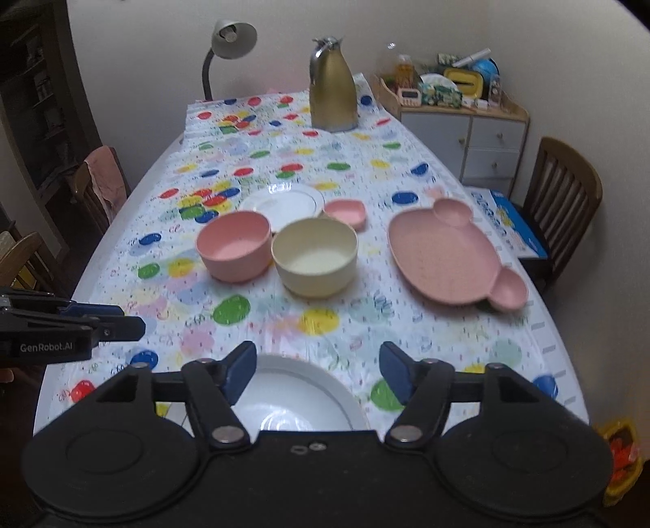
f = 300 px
### Distance of the white drawer cabinet near (488, 142) relative to point (284, 79)?
1: 166.4 cm
2: 85.9 cm
3: 322.3 cm
4: 624.4 cm
2

### Along the camera's viewing axis, how much farther is the white drawer cabinet near (488, 142) than point (272, 168)?
1: 32.4 cm
2: 322.4 cm
3: 69.7 cm
4: 149.9 cm
1

### distance from camera to the wooden chair near (563, 191)?
1: 153.9 cm
2: 80.1 cm
3: 41.7 cm
2

### Estimate the depth separation of point (385, 177) relative to the large white plate near (293, 398).
1: 48.2 cm
2: 76.8 cm
3: 30.2 cm
3

### Say whether point (308, 269) sits closer to the lens than point (516, 170) does.
1: Yes
2: No
1

### From where the camera stands, is the desk lamp near (230, 45) or the pink bear-shaped divided plate near (447, 256) closer?
1: the desk lamp
2: the pink bear-shaped divided plate
2

